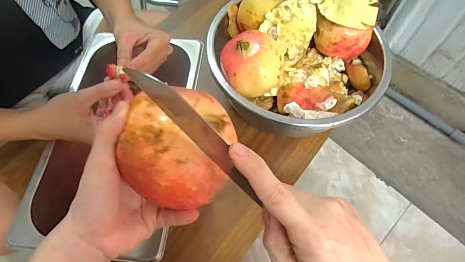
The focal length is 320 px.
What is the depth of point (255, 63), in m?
0.419
